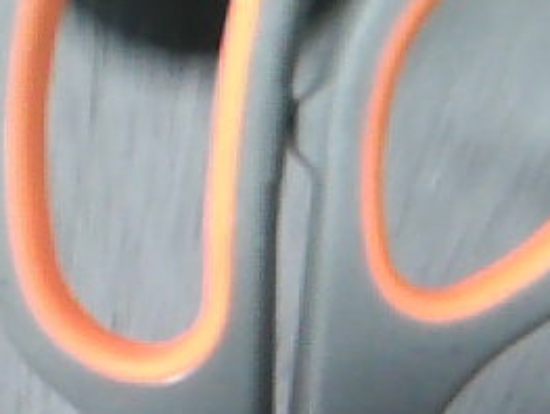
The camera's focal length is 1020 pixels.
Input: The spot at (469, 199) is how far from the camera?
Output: 9.1 inches
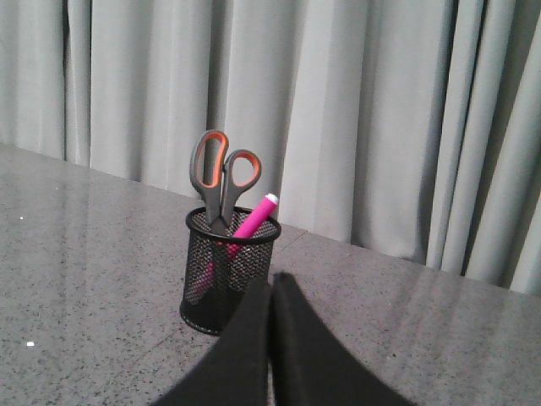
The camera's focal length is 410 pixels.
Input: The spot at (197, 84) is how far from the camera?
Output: 28.3 inches
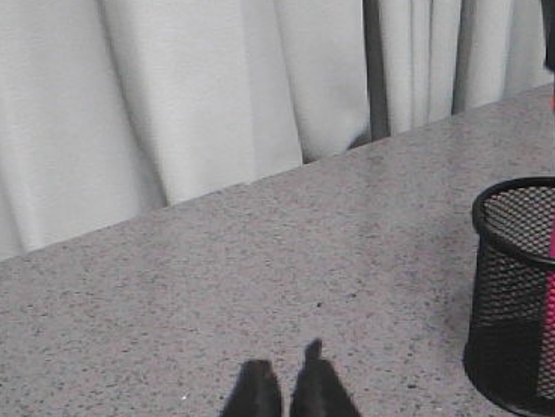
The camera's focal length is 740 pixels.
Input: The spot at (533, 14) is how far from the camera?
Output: 29.6 inches
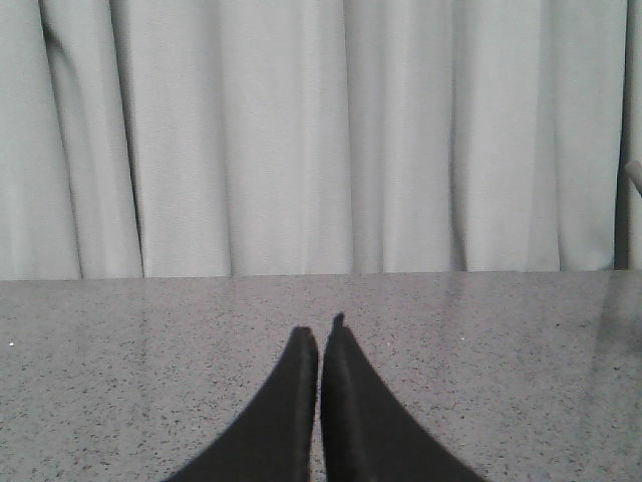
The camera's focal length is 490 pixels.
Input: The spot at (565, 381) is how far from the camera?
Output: 15.4 inches
